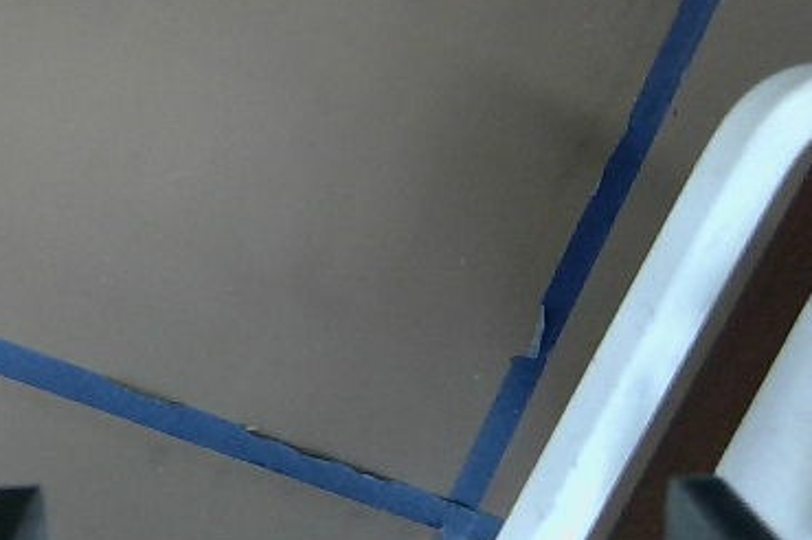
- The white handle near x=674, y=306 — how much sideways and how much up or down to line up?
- right 4.6 cm; up 3.5 cm
